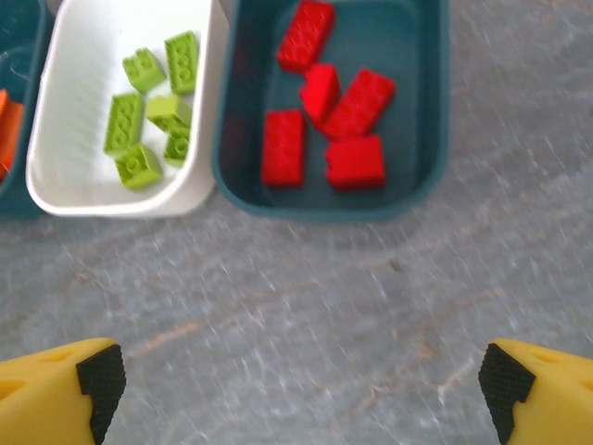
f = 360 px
Where's the green lego at (x=182, y=46) relative to the claw, left or right? Use a full sentence.
To center on the green lego at (x=182, y=46), the arm must translate left.
Tell me the sideways offset of the white bin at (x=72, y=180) relative to the end effector. Measure in centimetres. Use a full sentence.
To be in line with the white bin, the fingertips should slide 21.6 centimeters to the left.
lateral delta fingertips to the small green brick at (x=139, y=167)
Measure in centimetres. Use a full sentence.
Lining my fingers up with the small green brick at (x=139, y=167) takes a sideways move of 14.8 centimeters to the left.
Robot self-check: advance 20 centimeters in gripper direction; still short of the green lego at (x=182, y=46)?
yes
distance from camera to the white bin? Measure in centimetres. Use a full sentence.
The white bin appears at a camera distance of 34.0 centimeters.
